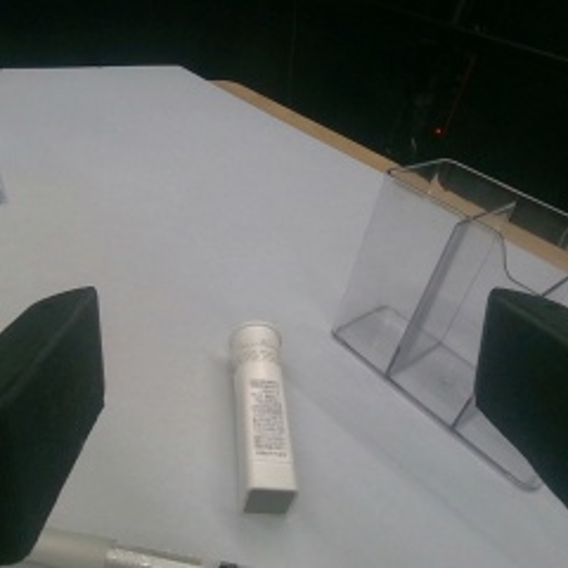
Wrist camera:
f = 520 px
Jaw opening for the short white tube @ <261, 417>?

I'd say 2.1 cm.

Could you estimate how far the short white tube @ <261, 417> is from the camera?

It's about 21.0 cm away.

